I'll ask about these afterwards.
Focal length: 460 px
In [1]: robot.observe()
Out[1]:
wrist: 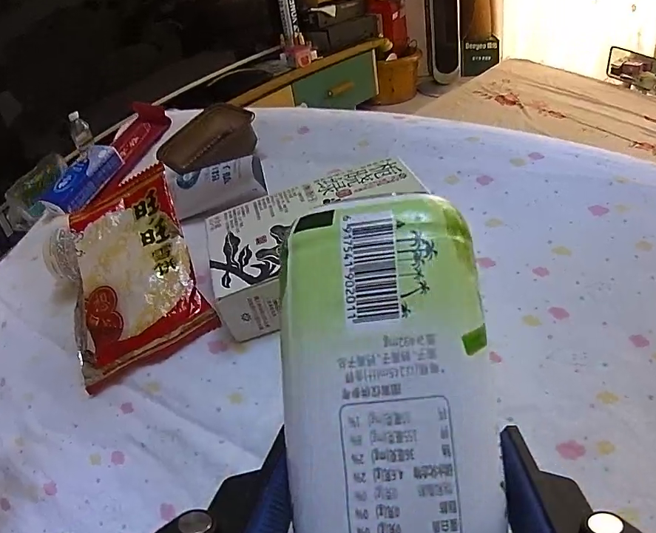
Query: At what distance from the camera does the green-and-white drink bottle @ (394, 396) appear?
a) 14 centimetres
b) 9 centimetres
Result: b) 9 centimetres
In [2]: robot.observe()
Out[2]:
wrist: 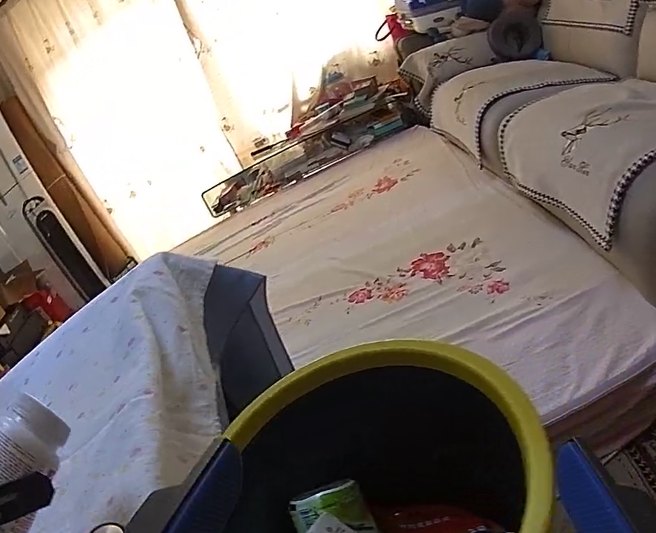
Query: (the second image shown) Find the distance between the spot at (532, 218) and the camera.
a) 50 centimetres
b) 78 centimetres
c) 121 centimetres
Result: c) 121 centimetres
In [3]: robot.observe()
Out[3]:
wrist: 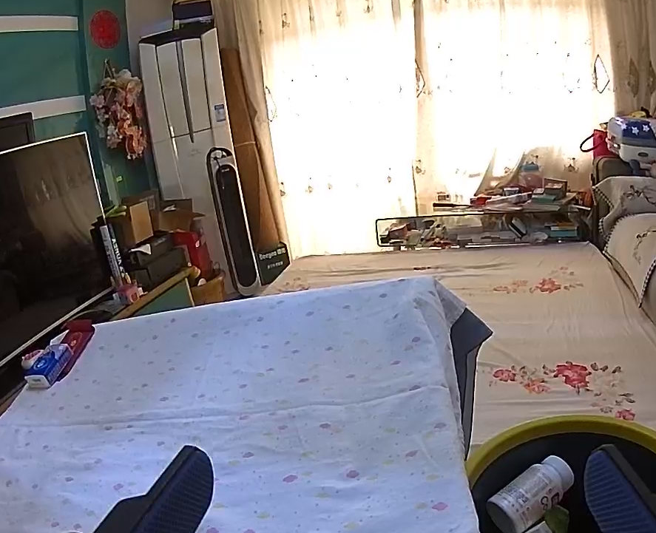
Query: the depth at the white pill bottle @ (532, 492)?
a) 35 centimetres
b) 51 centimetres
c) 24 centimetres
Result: a) 35 centimetres
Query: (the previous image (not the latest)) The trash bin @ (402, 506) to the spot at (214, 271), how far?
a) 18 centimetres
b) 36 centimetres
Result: b) 36 centimetres
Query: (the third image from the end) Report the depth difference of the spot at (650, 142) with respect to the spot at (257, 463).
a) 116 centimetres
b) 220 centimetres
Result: a) 116 centimetres
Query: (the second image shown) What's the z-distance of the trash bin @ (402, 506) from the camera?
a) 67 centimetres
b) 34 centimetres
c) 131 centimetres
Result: b) 34 centimetres
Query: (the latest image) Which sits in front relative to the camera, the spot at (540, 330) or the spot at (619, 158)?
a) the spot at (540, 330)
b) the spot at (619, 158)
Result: a) the spot at (540, 330)
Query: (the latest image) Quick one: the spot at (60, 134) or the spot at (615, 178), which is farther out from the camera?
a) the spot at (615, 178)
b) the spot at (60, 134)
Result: b) the spot at (60, 134)
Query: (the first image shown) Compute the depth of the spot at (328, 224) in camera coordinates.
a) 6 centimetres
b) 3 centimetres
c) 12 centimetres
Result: c) 12 centimetres
